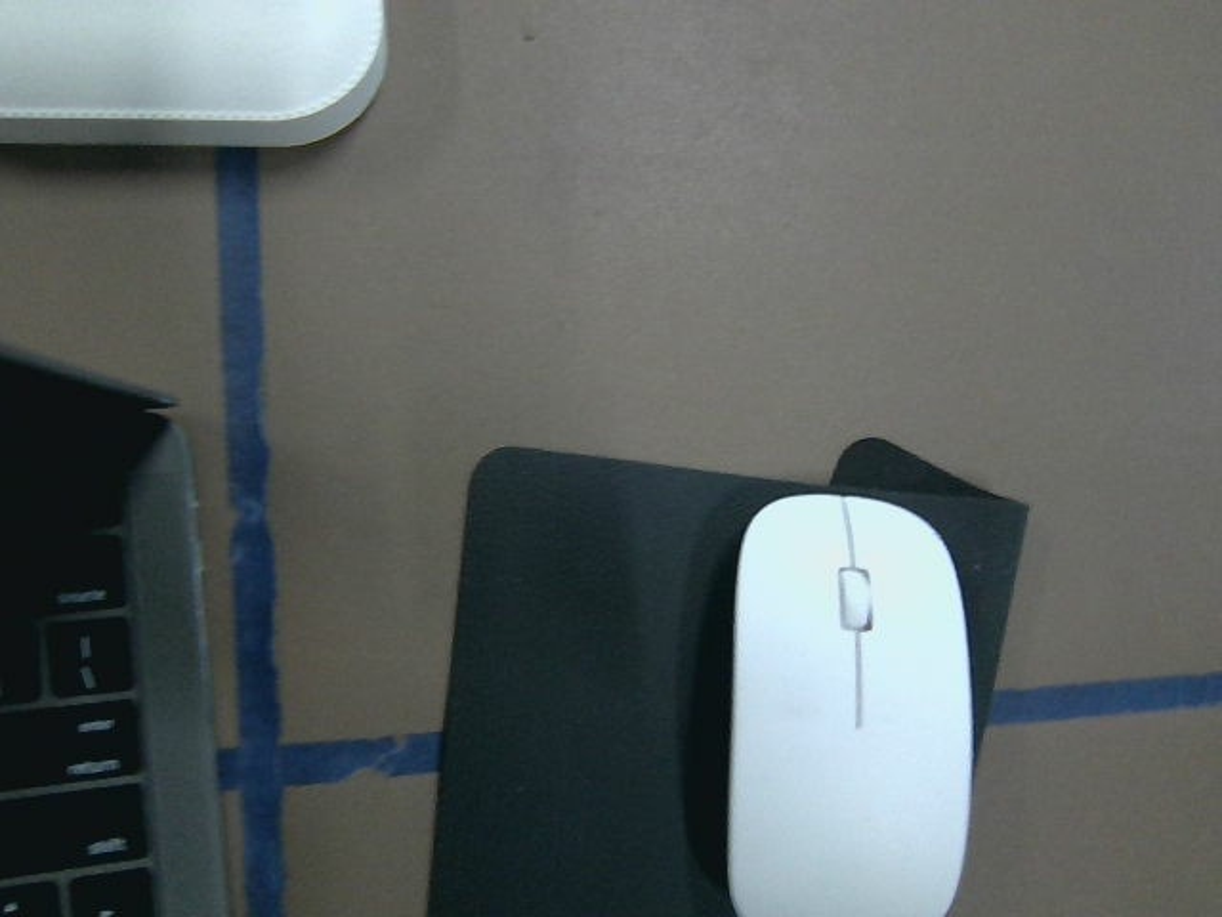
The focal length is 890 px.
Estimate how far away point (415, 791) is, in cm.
21.1
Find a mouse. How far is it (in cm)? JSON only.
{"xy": [850, 715], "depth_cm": 20.2}
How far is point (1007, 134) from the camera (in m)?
0.254
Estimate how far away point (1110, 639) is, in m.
0.248
